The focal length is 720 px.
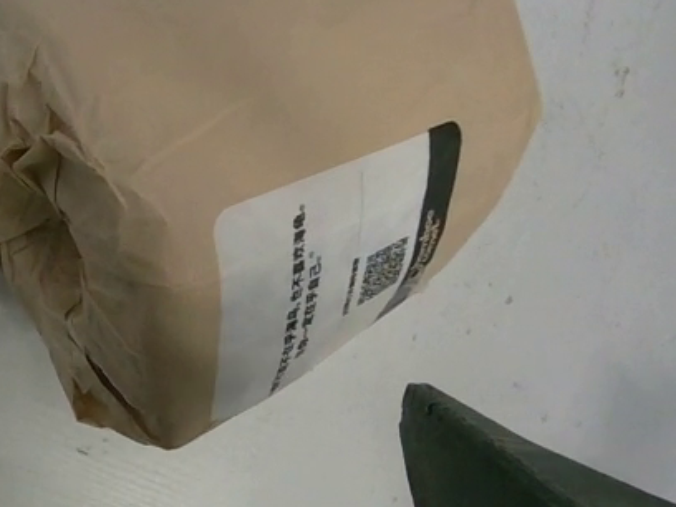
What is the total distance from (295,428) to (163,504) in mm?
65

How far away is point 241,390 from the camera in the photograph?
0.152m

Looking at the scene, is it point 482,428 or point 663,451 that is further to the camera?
point 663,451

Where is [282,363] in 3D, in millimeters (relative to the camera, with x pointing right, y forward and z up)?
(-13, 157, -24)

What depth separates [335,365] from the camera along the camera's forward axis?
0.303 metres

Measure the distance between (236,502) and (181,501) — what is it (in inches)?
1.09

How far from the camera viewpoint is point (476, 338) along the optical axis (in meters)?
0.369

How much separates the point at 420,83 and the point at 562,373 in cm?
31.6

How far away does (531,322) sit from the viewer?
0.398 meters

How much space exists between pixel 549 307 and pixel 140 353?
31.2 centimetres

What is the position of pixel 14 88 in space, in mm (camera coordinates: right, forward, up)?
(-57, 120, 29)

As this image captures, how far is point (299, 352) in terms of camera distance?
0.160m

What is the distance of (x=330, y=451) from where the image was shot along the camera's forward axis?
313 mm

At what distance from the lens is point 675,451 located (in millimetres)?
577

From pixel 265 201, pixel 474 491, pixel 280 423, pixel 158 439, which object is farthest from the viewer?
pixel 280 423

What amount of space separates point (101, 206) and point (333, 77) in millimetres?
53

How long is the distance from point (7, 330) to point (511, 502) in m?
0.161

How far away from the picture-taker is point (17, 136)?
125 millimetres

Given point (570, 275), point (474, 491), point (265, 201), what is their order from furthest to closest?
point (570, 275) > point (265, 201) > point (474, 491)

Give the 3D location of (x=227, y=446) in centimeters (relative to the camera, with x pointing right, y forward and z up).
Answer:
(-4.3, 27.1, -7.5)

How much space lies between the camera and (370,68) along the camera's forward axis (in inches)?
5.87

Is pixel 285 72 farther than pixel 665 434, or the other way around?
pixel 665 434
